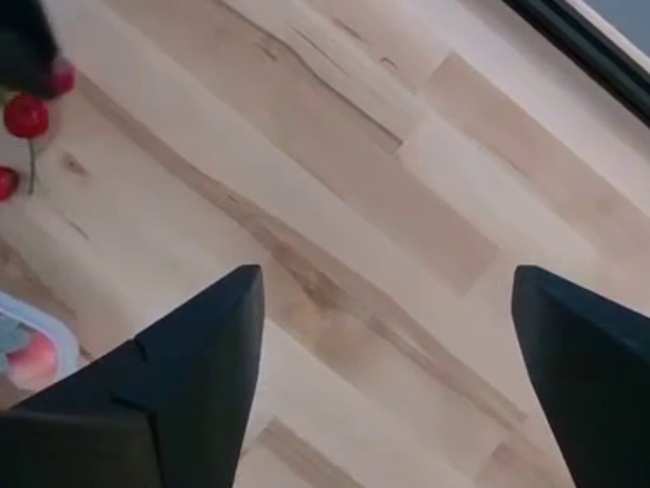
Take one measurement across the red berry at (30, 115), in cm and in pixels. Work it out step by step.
True size ≈ 2.4 cm
Edges: (4, 115), (47, 115)
Size in the image = 47 - 4 = 43 px
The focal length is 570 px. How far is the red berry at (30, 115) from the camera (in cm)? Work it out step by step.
Depth = focal length × true size / size in the image = 570 × 2.4 / 43 = 31.8 cm
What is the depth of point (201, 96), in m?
0.369
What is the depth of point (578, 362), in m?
0.084
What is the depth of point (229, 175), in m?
0.366
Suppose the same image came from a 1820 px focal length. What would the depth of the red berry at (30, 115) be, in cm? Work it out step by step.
Depth = focal length × true size / size in the image = 1820 × 2.4 / 43 = 101.6 cm
